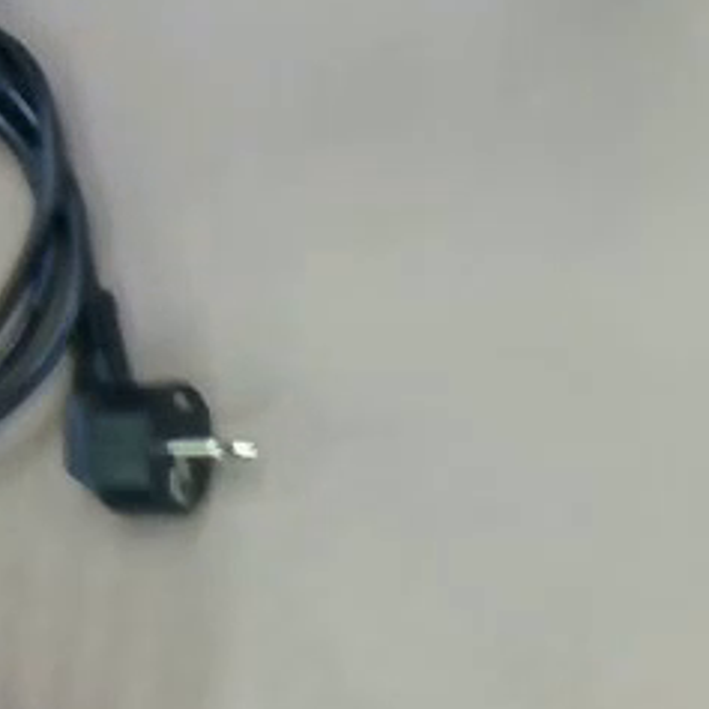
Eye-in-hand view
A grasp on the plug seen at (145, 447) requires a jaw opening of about 0.035m.
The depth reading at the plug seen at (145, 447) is 0.282m.
